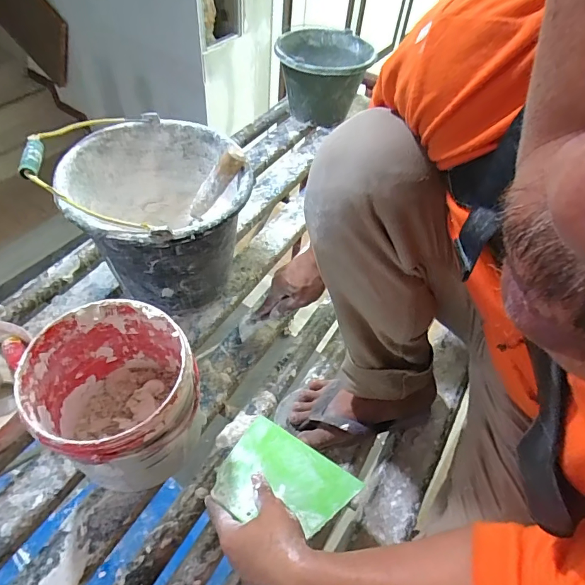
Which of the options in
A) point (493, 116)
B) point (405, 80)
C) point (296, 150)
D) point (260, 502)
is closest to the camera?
point (493, 116)

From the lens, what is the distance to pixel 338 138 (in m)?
0.379

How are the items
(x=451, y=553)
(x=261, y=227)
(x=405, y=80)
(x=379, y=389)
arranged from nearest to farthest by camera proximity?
(x=405, y=80) < (x=451, y=553) < (x=379, y=389) < (x=261, y=227)

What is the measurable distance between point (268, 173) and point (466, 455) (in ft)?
2.461

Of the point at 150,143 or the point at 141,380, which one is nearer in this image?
the point at 141,380

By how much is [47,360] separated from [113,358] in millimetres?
104

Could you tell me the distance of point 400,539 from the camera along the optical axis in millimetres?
566

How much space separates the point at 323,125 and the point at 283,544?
3.315ft

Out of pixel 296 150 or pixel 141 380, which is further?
pixel 296 150

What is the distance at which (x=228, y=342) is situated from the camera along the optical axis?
707 mm

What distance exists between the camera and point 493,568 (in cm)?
36.2

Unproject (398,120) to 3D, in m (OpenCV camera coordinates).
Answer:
(0.086, -0.139, 0.345)

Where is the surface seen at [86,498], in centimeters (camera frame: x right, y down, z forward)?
(-26.4, 26.5, 54.8)

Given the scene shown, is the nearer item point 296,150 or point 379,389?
point 379,389

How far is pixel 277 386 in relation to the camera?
2.194 ft

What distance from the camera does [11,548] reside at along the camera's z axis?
1.690ft

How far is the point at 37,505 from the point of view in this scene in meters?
0.543

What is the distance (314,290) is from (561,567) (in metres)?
0.431

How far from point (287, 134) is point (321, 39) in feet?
0.987

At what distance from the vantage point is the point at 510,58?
24.1 cm

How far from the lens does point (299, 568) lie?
401 mm

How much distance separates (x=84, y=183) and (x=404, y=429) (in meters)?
0.614

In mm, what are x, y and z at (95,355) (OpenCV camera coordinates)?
(-266, 85, 577)
